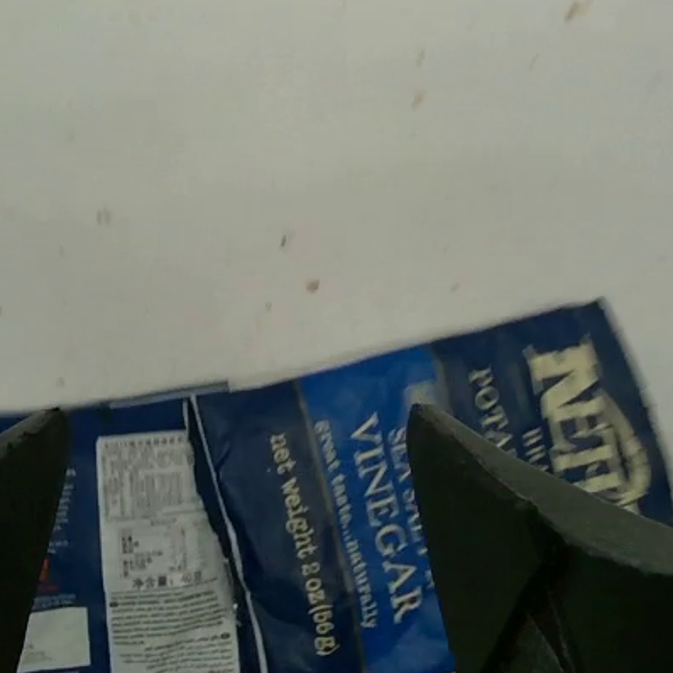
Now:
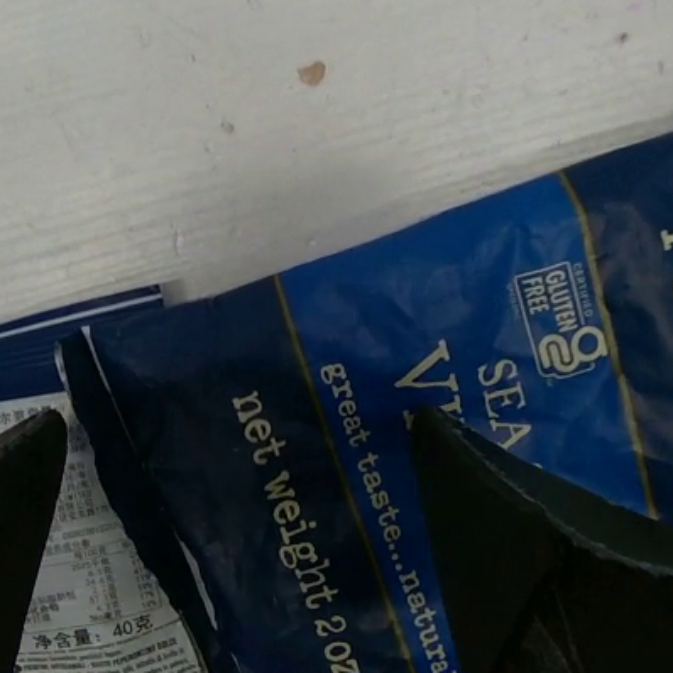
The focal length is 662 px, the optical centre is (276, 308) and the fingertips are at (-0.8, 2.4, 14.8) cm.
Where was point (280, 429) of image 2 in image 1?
[293, 455]
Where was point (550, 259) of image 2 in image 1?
[423, 379]
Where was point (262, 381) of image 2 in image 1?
[286, 429]
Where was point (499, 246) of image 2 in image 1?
[399, 371]
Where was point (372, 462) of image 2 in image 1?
[341, 479]
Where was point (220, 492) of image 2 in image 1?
[257, 489]
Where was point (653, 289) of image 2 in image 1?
[467, 399]
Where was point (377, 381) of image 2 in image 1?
[343, 433]
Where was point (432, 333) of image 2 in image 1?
[369, 411]
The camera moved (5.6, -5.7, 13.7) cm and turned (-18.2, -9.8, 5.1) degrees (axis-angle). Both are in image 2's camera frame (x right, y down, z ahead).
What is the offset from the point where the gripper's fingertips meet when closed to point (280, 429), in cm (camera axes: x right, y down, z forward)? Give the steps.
In image 1: (293, 455)
Lens distortion: small
With the camera's turn undone = (293, 455) rotated by (18.2, 9.8, -5.1) degrees = (411, 235)
Disparity in y = 235 - 429 = -194 px
Pixels from centre = 235 - 308 = -73 px
Depth = (focal length * move down - pixels from centre * move ahead) / disparity = (662 * (-5.7) - (-73) * 13.7) / (-194) = (-3773.4 - (-1000.1)) / (-194) = -2773.3 / (-194) = 14.3 cm
Right of the camera = (x - centre x) * depth / focal length = (280 - 276) * 14.3 / 662 = 0.1 cm
Down from the camera = (y - centre y) * depth / focal length = (429 - 308) * 14.3 / 662 = 2.6 cm
From the fingertips = (right, down, depth) - fingertips = (0.1, 2.6, 14.3) - (-0.8, 2.4, 14.8) = (0.9, 0.2, -0.5) cm
If I closed now, would that point be between the fingertips? yes
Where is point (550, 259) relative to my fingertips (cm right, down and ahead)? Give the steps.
In image 1: (423, 379)
Lens distortion: small
With the camera's turn undone = (423, 379) rotated by (18.2, 9.8, -5.1) degrees = (549, 144)
Disparity in y = 144 - 259 = -115 px
Pixels from centre = 144 - 308 = -164 px
Depth = (focal length * move down - pixels from centre * move ahead) / disparity = (662 * (-5.7) - (-164) * 13.7) / (-115) = (-3773.4 - (-2246.8)) / (-115) = -1526.6 / (-115) = 13.3 cm
Right of the camera = (x - centre x) * depth / focal length = (550 - 276) * 13.3 / 662 = 5.5 cm
Down from the camera = (y - centre y) * depth / focal length = (259 - 308) * 13.3 / 662 = -1.0 cm
From the fingertips = (right, down, depth) - fingertips = (5.5, -1.0, 13.3) - (-0.8, 2.4, 14.8) = (6.3, -3.4, -1.5) cm
If I closed now, would that point be between the fingertips? no
